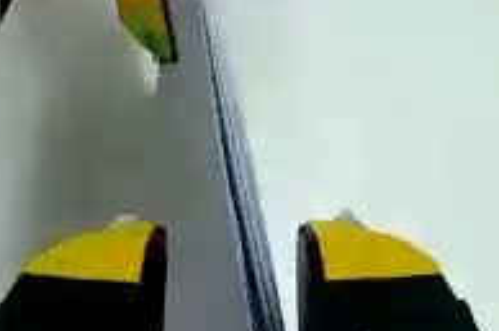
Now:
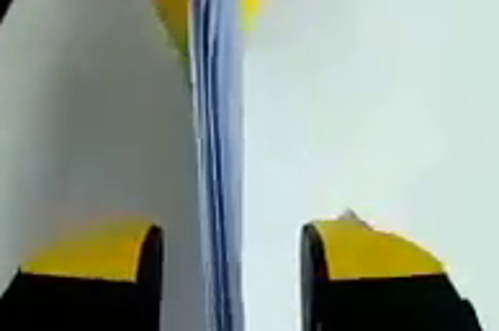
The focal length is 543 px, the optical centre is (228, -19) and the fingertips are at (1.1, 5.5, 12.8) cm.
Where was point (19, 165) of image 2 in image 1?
[9, 200]
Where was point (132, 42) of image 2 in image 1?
[106, 91]
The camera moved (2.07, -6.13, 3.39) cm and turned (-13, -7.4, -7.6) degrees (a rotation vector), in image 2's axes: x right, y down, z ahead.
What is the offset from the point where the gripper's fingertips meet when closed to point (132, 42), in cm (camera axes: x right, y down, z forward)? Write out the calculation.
In image 1: (106, 91)
Lens distortion: small
With the camera's turn undone = (106, 91) rotated by (13, 7.4, 7.6) degrees = (175, -46)
Shift in y = -46 - 42 = -88 px
Pixels from centre = -46 - (-19) = -27 px
Depth = (focal length * move down - pixels from centre * move ahead) / shift = (543 * (-6.13) - (-27) * 3.39) / (-88) = (-3328.59 - (-91.53)) / (-88) = -3237.06 / (-88) = 36.8 cm
Right of the camera = (x - centre x) * depth / focal length = (132 - 228) * 36.8 / 543 = -6.5 cm
Down from the camera = (y - centre y) * depth / focal length = (42 - (-19)) * 36.8 / 543 = 4.1 cm
From the fingertips = (right, down, depth) - fingertips = (-6.5, 4.1, 36.8) - (1.1, 5.5, 12.8) = (-7.6, -1.4, 24.0) cm
Between the fingers? no
